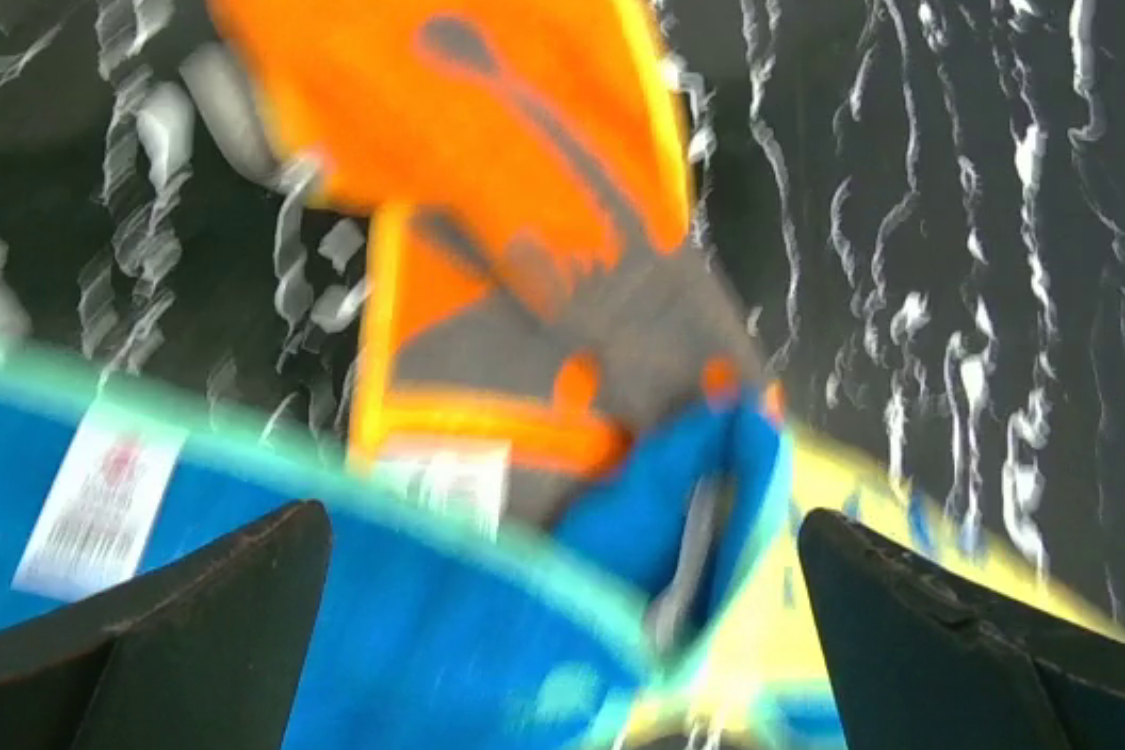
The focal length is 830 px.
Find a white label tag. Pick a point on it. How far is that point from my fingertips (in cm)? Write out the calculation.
Where the fingertips would meet: at (563, 529), depth ≈ 14.9 cm
White label tag: at (99, 510), depth ≈ 26.1 cm
Ahead = object depth - fingertip depth = 26.1 - 14.9 = 11.2 cm
Right of the fingertips ≈ -14.8 cm
Down from the fingertips ≈ 0.9 cm
Straight-line distance = sqrt(ahead^2 + right^2 + down^2) = sqrt(11.2^2 + (-14.8)^2 + 0.9^2) = 18.6 cm
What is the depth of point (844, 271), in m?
0.359
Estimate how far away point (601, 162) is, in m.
0.306
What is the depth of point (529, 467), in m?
0.313
